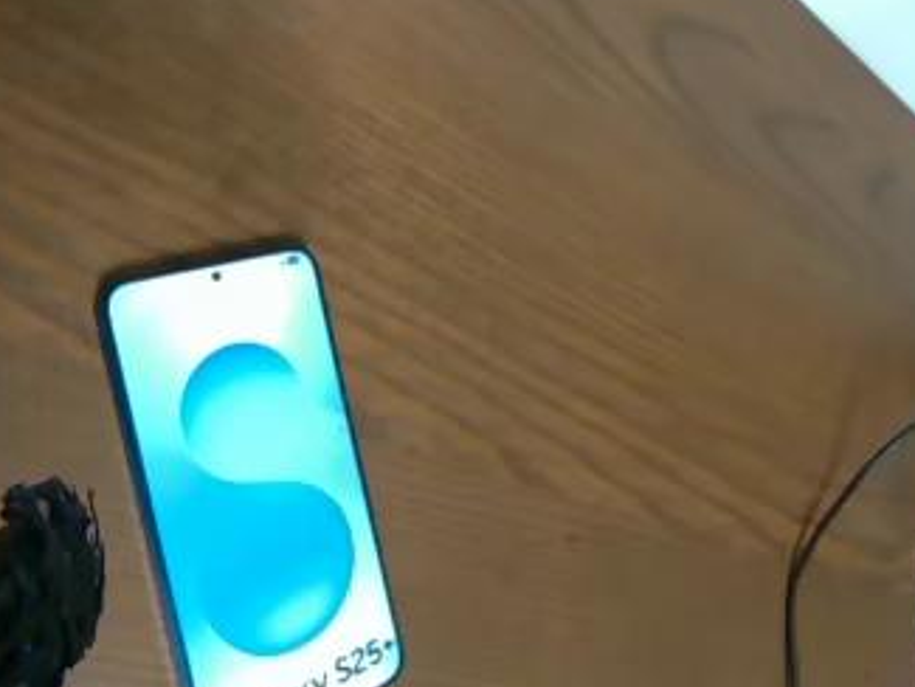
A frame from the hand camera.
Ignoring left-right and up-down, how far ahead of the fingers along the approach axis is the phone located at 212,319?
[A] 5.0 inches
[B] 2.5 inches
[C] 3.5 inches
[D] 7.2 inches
D
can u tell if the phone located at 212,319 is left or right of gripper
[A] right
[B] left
B
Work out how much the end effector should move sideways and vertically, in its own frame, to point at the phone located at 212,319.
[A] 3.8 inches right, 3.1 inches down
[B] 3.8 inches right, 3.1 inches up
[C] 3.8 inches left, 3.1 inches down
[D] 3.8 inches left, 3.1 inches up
C
